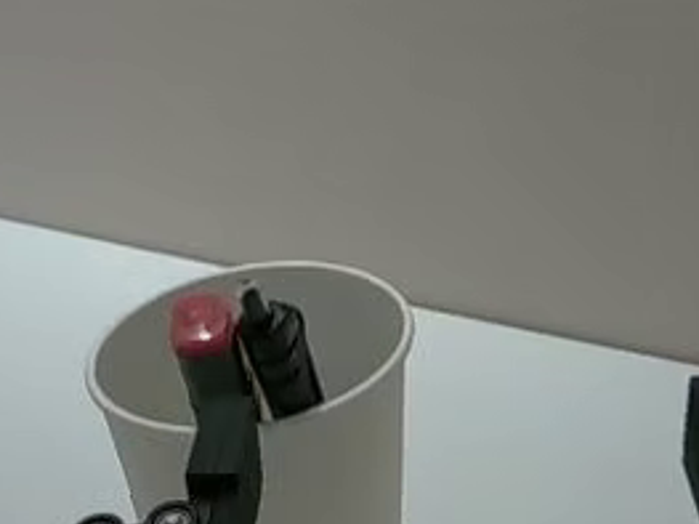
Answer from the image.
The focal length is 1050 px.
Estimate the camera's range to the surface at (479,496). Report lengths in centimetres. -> 41
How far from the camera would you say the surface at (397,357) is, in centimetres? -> 28
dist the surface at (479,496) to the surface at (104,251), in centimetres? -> 31
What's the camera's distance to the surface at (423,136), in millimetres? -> 489
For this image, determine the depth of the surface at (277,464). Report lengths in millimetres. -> 266
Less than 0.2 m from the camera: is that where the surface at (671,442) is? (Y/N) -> N
